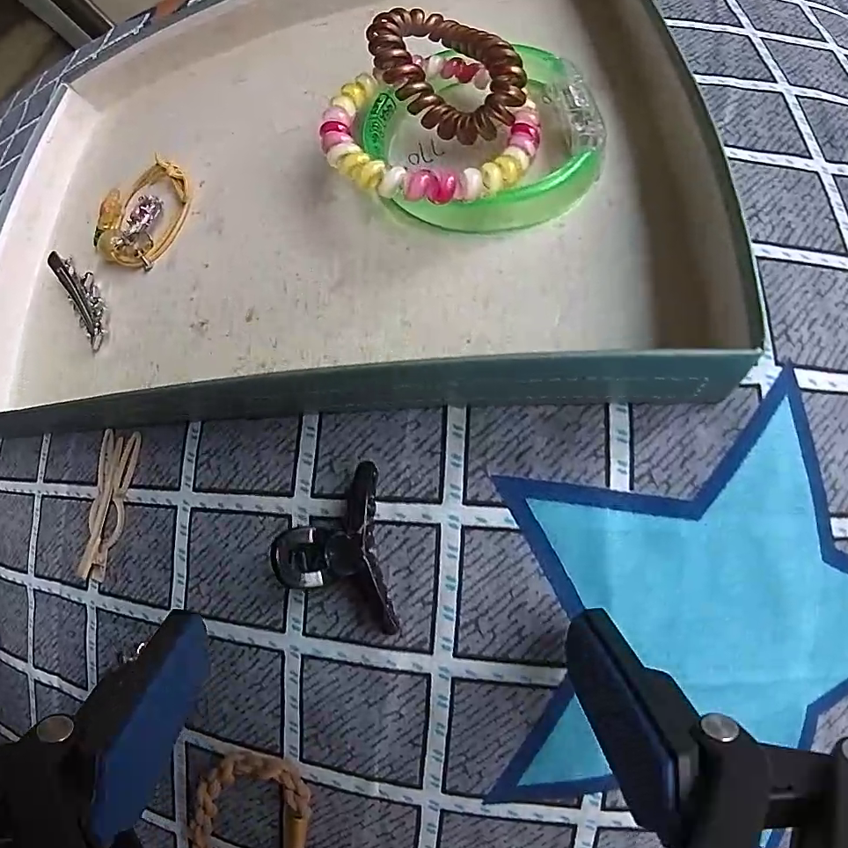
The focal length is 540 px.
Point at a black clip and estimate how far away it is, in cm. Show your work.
Position in the image: (309, 556)
Edge pixels: (271, 562), (373, 548)
Span in the image = √((373 - 271)² + (562 - 548)²) = 103 px
Actual span ≈ 2.5 cm
Distance = focal length · actual span / span in the image = 540 · 2.5 / 103 = 13.1 cm
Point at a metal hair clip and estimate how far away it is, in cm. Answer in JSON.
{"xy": [84, 294], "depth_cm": 19.1}
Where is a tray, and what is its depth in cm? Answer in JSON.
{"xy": [294, 294], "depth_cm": 16.2}
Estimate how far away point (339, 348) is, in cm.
15.5
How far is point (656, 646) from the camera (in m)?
0.12
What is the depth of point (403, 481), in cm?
14.5
